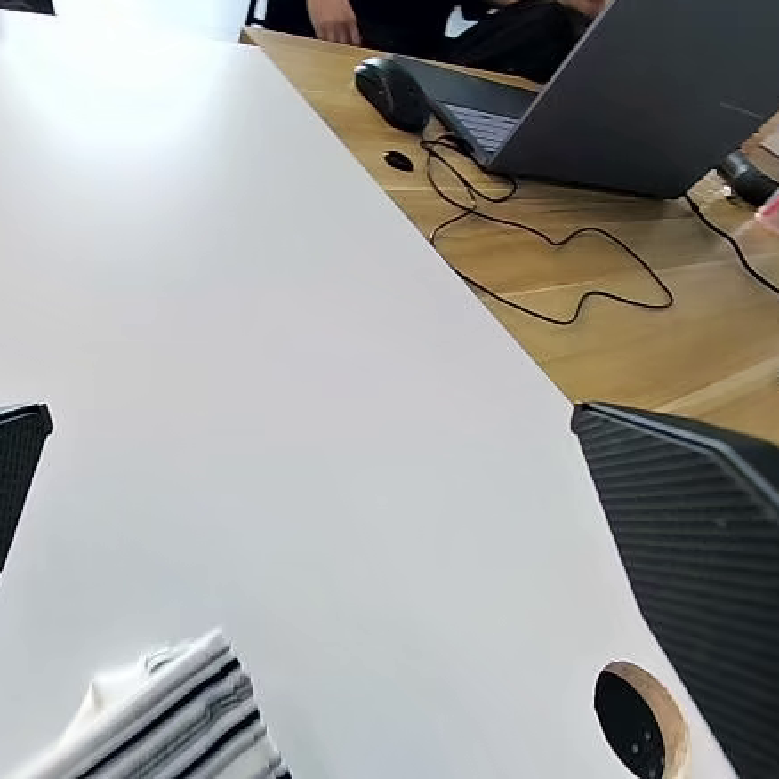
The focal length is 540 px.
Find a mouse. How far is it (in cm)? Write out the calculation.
Location: (390, 93)
Opposite edges: (363, 62), (426, 125)
Size in the image = sqrt((426 - 363)^2 + (125 - 62)^2) = 89 px
Actual size ≈ 9.6 cm
Depth = focal length * actual size / size in the image = 540 * 9.6 / 89 = 58.2 cm
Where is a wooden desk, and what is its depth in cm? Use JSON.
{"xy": [678, 370], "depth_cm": 44.5}
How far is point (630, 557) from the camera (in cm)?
8.1
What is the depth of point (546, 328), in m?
0.417
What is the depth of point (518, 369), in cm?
37.2
